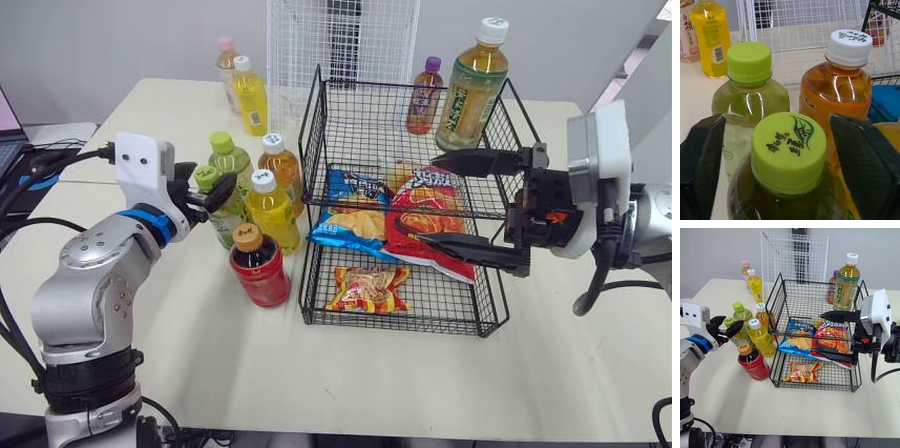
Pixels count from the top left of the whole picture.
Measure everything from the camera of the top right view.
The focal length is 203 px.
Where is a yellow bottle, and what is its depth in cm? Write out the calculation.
Pixel: (710, 26)
Edges: (696, 33), (728, 26)
Apparent span = sqrt((728 - 696)^2 + (33 - 26)^2) = 33 px
Actual span ≈ 5.6 cm
Distance = focal length * actual span / apparent span = 203 * 5.6 / 33 = 34.4 cm
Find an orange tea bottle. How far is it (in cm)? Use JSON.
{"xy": [837, 87], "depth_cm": 15.2}
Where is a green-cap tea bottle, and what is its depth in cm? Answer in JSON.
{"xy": [790, 152], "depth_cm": 7.2}
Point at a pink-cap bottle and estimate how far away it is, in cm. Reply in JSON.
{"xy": [681, 20], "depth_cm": 38.1}
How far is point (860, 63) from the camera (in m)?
0.141
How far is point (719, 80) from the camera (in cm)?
38.4
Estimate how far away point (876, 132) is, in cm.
7.6
